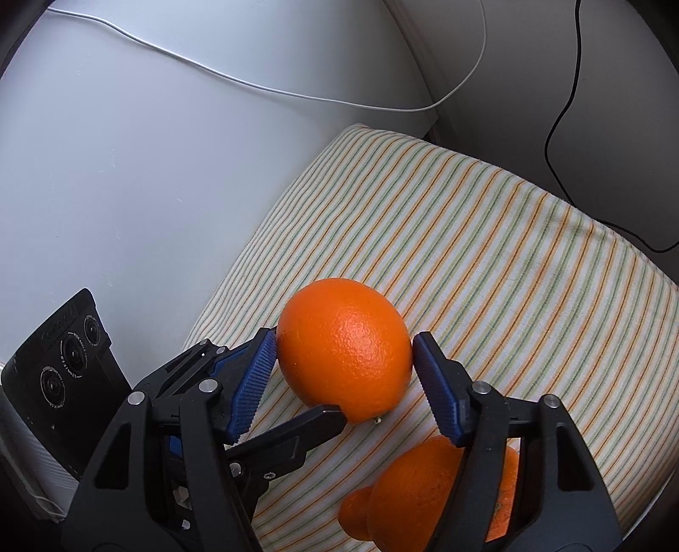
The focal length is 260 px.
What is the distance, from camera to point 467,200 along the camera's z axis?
144 millimetres

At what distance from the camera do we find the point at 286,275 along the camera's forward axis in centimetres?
20.0

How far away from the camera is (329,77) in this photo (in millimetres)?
211

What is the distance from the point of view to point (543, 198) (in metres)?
0.116

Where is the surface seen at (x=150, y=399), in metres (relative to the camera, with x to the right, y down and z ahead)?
(-0.063, 0.043, 0.060)

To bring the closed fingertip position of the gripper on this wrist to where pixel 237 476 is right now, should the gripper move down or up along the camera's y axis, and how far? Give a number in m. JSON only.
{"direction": "down", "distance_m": 0.034}

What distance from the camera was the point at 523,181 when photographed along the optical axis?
127mm

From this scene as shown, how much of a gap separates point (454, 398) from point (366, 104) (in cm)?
29.2

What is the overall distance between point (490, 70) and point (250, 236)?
32.6cm

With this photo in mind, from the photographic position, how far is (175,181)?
0.178 meters

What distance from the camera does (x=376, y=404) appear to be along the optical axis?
94mm

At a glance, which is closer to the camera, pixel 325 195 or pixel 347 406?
pixel 347 406

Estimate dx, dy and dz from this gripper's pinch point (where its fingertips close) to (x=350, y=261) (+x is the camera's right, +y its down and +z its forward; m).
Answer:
(0.005, -0.041, 0.045)

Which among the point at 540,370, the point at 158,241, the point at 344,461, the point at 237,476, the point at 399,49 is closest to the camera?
the point at 237,476

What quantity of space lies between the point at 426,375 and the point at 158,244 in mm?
229

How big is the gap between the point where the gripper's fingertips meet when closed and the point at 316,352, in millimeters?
36

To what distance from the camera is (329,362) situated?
9.3 cm

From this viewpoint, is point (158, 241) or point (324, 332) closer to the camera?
point (324, 332)

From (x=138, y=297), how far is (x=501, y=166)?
498 mm

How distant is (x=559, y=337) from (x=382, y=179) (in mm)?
158

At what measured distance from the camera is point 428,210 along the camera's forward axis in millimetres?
156

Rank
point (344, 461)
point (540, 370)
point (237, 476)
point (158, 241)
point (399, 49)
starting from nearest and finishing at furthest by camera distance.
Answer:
point (237, 476), point (540, 370), point (344, 461), point (158, 241), point (399, 49)

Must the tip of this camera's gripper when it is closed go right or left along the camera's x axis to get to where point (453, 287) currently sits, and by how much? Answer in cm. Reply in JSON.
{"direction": "right", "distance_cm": 5.9}

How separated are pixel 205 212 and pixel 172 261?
5.6 cm

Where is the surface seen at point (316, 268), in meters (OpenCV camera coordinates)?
(-0.018, 0.000, 0.187)

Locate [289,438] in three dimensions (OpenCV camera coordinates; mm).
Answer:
(-18, 59, 76)
